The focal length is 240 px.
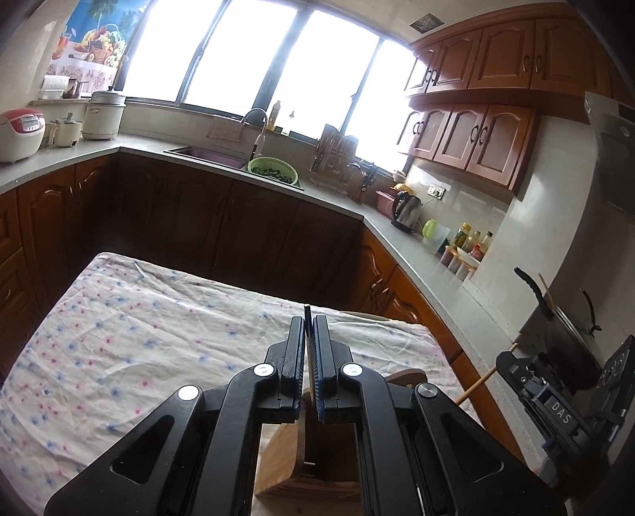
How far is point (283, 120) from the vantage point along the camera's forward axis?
154.0 centimetres

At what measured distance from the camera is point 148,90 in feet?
4.421

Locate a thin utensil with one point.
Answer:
(307, 312)

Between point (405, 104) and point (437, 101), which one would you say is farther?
point (405, 104)

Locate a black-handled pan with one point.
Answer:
[534, 288]

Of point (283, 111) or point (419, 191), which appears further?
point (419, 191)

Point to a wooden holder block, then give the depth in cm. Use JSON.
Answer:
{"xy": [286, 456], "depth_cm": 13.3}

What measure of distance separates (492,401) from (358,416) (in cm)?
57.1

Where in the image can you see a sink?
(206, 155)

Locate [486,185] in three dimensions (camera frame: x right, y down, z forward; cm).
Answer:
(88.9, -36.7, 92.3)

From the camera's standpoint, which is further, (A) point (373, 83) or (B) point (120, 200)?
(A) point (373, 83)

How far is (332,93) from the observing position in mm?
1605

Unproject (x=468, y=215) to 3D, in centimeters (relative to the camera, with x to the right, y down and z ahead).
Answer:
(96.3, -26.4, 119.7)

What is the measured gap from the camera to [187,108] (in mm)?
1487

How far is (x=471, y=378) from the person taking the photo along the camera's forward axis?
1.497ft

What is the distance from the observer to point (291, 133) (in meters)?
1.650

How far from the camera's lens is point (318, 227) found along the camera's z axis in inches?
51.13

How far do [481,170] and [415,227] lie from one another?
28.75 inches

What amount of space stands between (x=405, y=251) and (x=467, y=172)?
1.719ft

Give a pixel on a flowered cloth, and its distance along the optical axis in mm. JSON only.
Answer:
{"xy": [139, 337], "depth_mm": 272}

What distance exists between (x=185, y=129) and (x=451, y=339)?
192.1 cm

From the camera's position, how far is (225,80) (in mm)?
1459
